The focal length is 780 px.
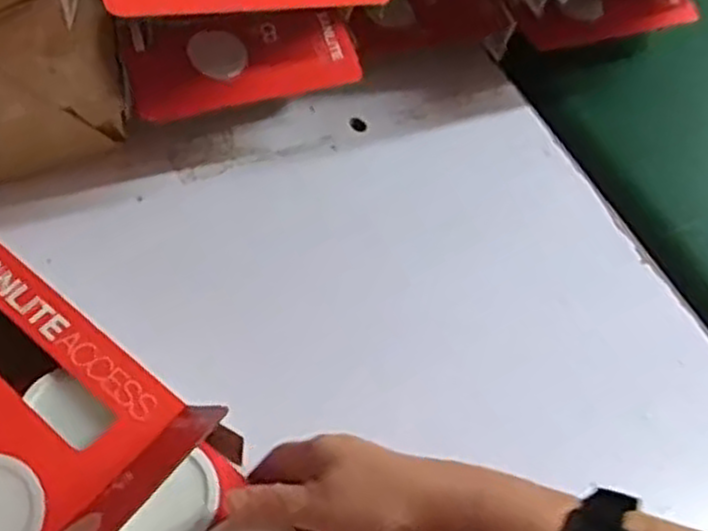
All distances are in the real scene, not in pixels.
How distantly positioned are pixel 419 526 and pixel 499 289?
0.29 meters

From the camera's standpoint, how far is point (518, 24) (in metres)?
0.77

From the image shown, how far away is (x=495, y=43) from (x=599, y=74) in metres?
0.12

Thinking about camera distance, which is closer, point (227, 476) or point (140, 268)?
point (227, 476)

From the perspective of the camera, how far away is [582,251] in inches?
26.71

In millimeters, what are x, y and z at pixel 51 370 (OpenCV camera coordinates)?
(-200, 69, 495)

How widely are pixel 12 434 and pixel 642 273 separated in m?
0.50

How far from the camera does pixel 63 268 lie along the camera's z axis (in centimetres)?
61.4

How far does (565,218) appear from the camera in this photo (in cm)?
69.6

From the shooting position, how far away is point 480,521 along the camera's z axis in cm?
40.5

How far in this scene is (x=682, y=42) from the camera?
0.95 metres

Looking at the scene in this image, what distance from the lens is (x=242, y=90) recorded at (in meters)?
0.61

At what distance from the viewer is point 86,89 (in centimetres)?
59.5

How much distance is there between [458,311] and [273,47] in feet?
0.87

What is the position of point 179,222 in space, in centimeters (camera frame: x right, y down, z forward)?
(-15.0, -3.7, 64.9)

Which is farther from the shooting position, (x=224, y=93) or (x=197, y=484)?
(x=224, y=93)

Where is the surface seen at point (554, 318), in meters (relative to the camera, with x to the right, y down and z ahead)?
(0.160, 0.043, 0.651)

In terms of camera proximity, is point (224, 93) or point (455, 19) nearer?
point (224, 93)

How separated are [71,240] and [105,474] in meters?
0.24

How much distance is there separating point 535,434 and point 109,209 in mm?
396

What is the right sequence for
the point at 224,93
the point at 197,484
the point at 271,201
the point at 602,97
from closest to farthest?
the point at 197,484 < the point at 224,93 < the point at 271,201 < the point at 602,97

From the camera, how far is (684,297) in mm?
667

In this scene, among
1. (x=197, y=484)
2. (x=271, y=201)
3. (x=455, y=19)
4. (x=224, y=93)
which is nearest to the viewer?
(x=197, y=484)
